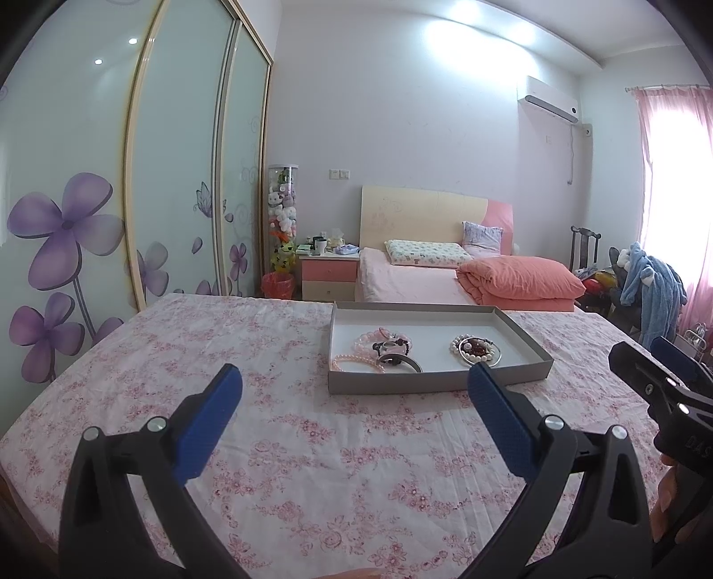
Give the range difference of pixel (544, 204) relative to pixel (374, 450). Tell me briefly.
About 2.11 m further away.

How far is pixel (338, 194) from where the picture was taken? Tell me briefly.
Depth: 2.29 m.

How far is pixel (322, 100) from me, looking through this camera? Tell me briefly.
Around 1.99 m.

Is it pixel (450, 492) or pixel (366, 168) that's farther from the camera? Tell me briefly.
Probably pixel (366, 168).

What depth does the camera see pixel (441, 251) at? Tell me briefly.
2.07 m.

